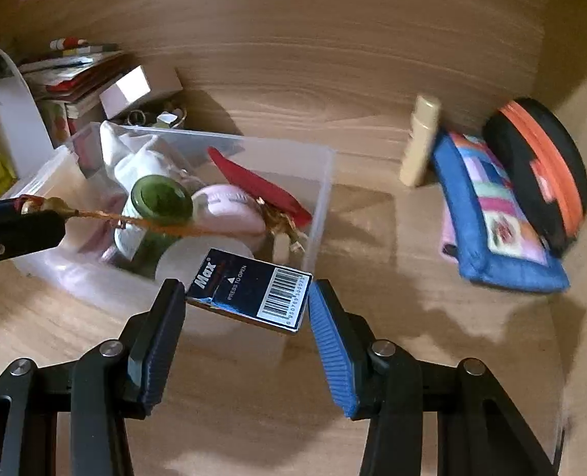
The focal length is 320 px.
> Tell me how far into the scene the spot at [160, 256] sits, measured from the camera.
19.2 cm.
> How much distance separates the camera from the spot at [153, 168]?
20.3 cm.
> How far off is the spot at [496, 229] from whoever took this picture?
20.9 cm.
